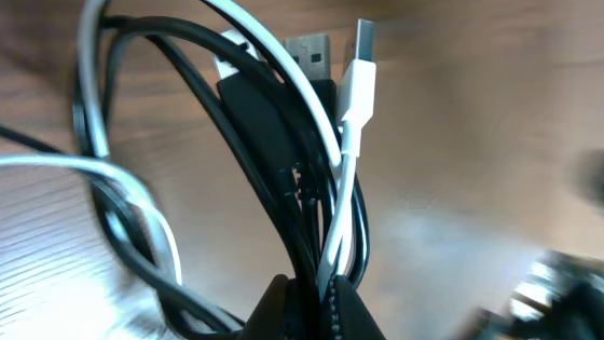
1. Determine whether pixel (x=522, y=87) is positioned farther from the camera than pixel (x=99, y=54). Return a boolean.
true
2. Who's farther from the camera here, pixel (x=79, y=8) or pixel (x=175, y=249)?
pixel (x=175, y=249)
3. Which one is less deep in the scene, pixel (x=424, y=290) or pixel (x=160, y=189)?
pixel (x=160, y=189)
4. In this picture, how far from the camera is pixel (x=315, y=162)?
approximately 3.5 inches
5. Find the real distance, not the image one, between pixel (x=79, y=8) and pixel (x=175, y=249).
approximately 5.6 inches
